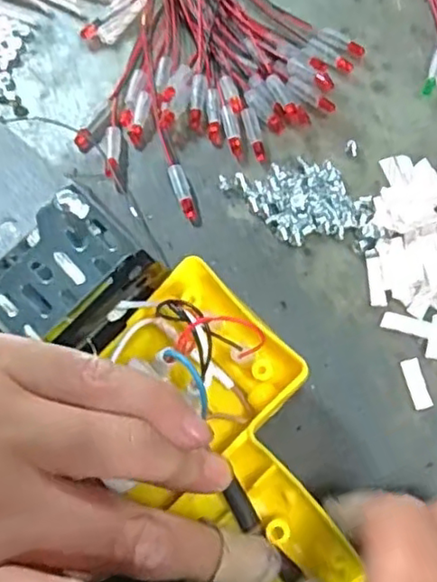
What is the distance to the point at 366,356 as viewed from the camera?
242 mm

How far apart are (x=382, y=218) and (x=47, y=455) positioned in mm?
161

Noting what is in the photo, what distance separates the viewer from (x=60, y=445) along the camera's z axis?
171 mm

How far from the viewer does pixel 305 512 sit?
21.1cm

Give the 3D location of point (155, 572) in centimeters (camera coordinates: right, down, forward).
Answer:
(-1.6, 7.6, 17.3)

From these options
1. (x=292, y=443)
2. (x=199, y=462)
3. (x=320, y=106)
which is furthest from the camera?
(x=320, y=106)

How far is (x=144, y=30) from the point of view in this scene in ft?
1.112

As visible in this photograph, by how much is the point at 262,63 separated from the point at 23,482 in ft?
0.735

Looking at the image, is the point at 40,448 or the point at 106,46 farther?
the point at 106,46

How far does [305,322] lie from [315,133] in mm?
96

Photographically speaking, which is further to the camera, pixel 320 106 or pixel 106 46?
pixel 106 46

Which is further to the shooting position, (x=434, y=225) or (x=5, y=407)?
(x=434, y=225)

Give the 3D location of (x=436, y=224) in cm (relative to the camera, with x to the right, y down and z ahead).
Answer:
(9.3, -2.9, 25.5)

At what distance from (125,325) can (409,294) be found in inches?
4.39

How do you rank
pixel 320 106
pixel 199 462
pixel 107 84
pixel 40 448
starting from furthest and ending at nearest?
1. pixel 107 84
2. pixel 320 106
3. pixel 199 462
4. pixel 40 448

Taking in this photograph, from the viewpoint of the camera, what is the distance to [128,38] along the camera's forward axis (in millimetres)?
339

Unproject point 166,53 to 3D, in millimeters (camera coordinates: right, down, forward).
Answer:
(-25, -120, 324)

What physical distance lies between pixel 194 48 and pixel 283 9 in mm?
52

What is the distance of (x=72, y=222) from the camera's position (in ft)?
0.760

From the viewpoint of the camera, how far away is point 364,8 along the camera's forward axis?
32.0 cm

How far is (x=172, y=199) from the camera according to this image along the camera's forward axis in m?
0.286

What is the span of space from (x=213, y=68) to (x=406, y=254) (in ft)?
0.450

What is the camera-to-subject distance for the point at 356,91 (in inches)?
11.73
